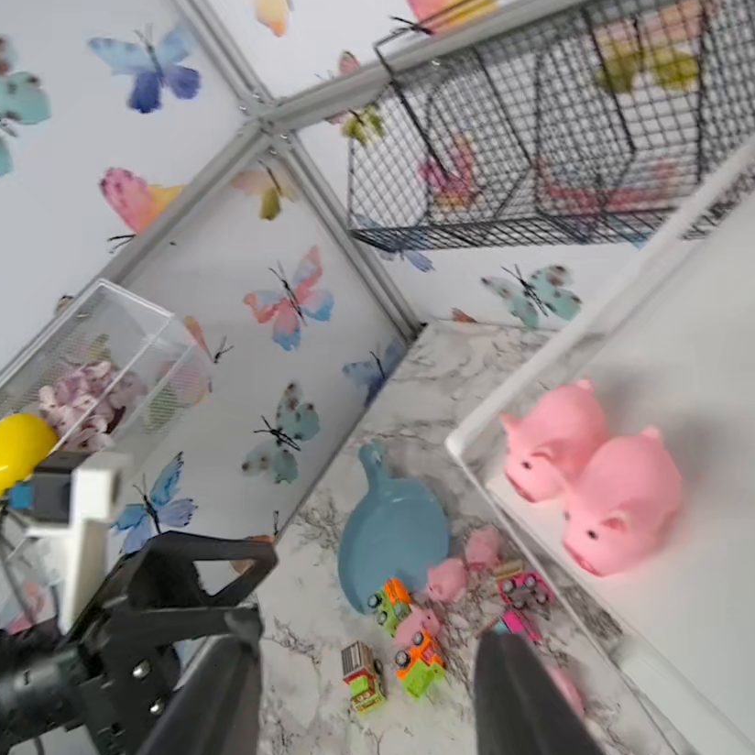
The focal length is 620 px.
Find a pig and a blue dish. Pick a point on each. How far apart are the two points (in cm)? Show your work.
Pig: at (623, 496), depth ≈ 20.6 cm
Blue dish: at (397, 530), depth ≈ 73.2 cm
Gap in the image plane ≈ 17.9 cm
Depth gap = 73.2 − 20.6 = 52.6 cm
Straight-line distance = √(gap in the image plane² + depth gap²) = √(17.9² + 52.6²) = 55.6 cm
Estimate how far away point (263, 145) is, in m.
0.854
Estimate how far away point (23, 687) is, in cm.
33.2
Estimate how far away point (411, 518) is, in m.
0.730
